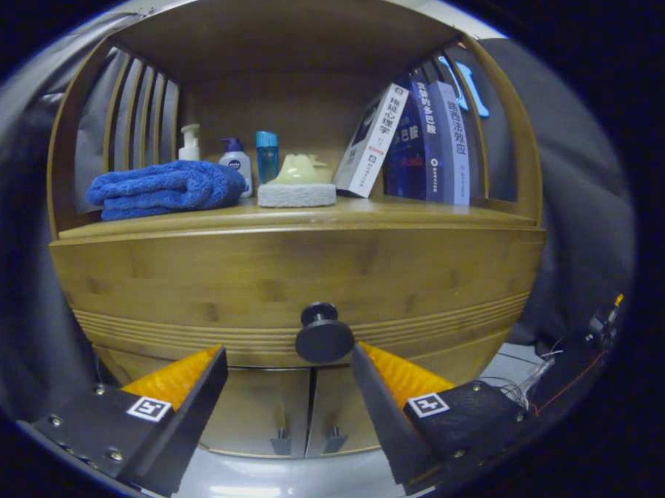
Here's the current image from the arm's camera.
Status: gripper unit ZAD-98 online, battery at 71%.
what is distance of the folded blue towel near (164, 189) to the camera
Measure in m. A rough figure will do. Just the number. 0.19
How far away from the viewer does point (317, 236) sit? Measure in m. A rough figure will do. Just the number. 0.16
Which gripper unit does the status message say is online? Unit ZAD-98
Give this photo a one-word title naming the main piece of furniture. Cabinet
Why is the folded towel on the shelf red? The folded towel is actually blue, not red.
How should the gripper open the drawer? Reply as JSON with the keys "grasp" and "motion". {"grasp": "close the jaws around the round black knob", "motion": "pull straight out, slowly"}
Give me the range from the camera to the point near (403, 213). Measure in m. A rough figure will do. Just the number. 0.17
